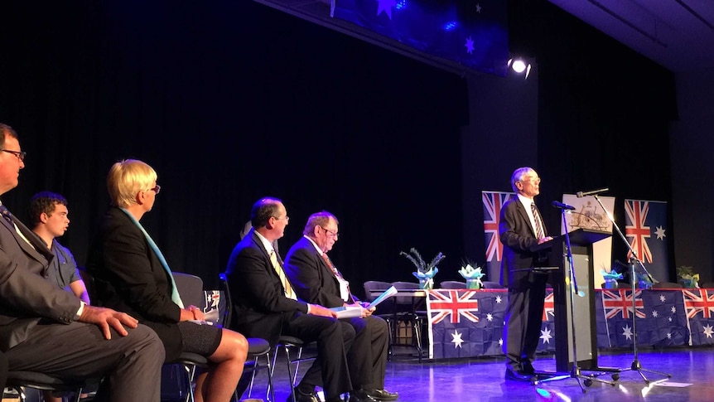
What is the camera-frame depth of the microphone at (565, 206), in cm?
454.3
